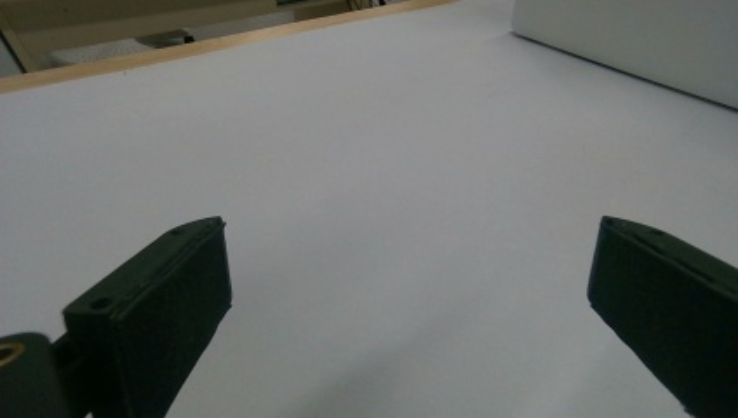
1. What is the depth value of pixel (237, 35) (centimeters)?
45.2
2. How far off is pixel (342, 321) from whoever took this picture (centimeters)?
16.0
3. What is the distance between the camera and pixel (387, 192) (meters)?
0.223
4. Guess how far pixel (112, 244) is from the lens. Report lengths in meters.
0.188
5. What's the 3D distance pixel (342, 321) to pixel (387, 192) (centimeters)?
8.8
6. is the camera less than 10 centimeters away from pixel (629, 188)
no
